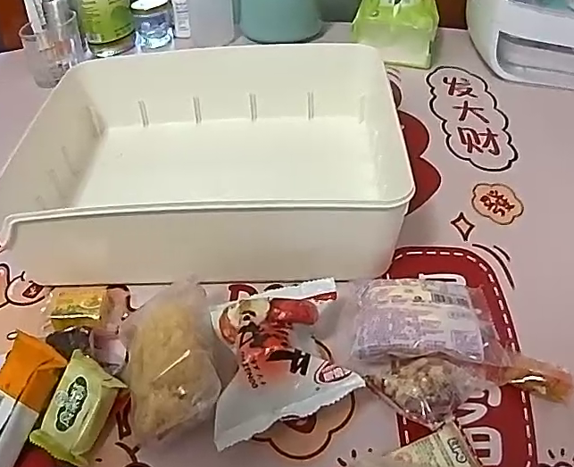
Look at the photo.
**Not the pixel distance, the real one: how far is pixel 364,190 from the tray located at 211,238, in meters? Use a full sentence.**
Measured point to point, pixel 364,190 and the tray located at 211,238 are 0.169 m apart.

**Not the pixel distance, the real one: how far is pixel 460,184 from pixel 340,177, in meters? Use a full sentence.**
Measured point to point, pixel 460,184 and pixel 340,177 are 0.113 m apart.

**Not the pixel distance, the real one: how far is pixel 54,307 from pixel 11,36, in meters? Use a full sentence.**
Measured point to point, pixel 54,307 and pixel 11,36 are 0.640 m apart.

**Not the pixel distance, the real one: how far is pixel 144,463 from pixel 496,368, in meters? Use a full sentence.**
Measured point to point, pixel 144,463 and pixel 496,368 are 0.235 m apart.

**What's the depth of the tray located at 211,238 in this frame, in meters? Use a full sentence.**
From where the picture was taken, the tray located at 211,238 is about 0.375 m away.

